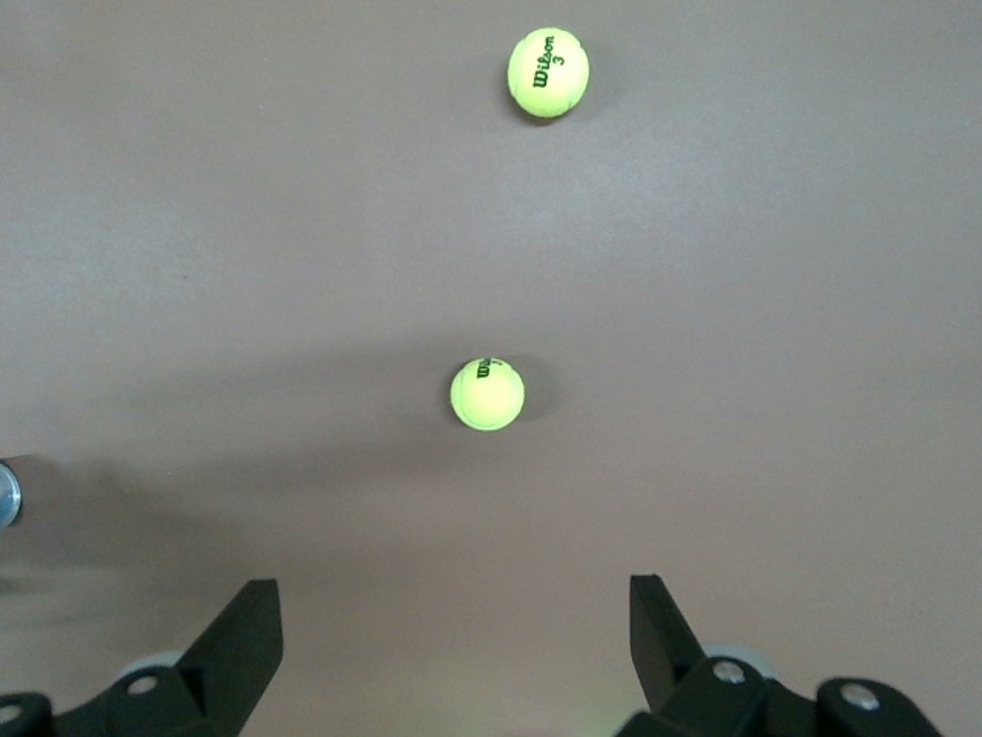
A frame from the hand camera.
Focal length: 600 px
1. how far to the tennis ball near (547, 65) from gripper tips in each direction
A) right: 0.06 meters, up: 0.27 meters, forward: 0.34 meters B) left: 0.06 meters, down: 0.27 meters, forward: 0.34 meters C) left: 0.06 meters, up: 0.27 meters, forward: 0.34 meters D) right: 0.06 meters, down: 0.27 meters, forward: 0.34 meters
A
